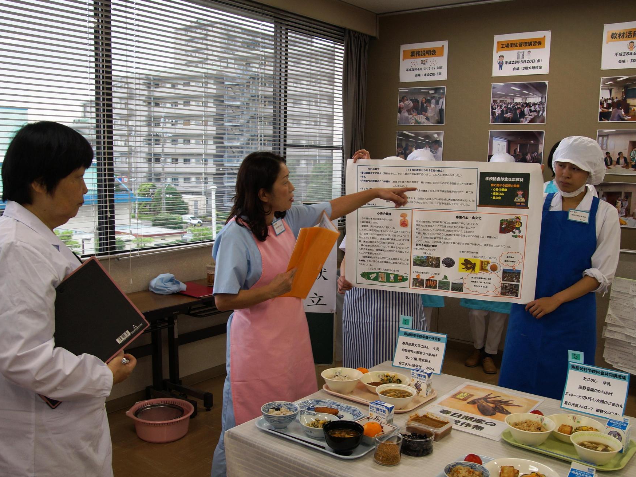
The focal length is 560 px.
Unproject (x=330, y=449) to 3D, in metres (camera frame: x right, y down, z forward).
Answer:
(0.04, 0.58, 1.53)

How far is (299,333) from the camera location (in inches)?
89.1

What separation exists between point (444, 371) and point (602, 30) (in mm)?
2935

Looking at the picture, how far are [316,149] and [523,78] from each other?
189 centimetres

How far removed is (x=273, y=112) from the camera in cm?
466

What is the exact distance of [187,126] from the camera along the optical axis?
3961 millimetres

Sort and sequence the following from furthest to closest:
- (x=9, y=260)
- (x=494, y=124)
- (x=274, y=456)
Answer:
(x=494, y=124), (x=274, y=456), (x=9, y=260)

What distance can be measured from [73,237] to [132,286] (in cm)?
51

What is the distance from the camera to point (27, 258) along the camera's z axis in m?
1.31

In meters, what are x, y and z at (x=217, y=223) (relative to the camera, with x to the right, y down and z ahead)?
(-0.77, -0.12, 4.29)

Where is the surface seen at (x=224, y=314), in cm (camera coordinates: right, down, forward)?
(-73, 59, 435)

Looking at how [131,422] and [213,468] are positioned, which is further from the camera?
[131,422]

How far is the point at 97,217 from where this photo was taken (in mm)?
3500

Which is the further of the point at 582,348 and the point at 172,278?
the point at 172,278

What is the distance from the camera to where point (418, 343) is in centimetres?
215

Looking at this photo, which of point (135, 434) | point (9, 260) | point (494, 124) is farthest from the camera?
point (494, 124)

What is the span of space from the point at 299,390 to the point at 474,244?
0.95 meters

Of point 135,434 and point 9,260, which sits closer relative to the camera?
point 9,260

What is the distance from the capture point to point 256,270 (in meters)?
2.14

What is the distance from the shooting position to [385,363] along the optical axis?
2287 millimetres

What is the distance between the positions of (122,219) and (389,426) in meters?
2.60

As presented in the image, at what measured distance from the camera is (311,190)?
5192mm

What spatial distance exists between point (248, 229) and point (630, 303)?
309 cm
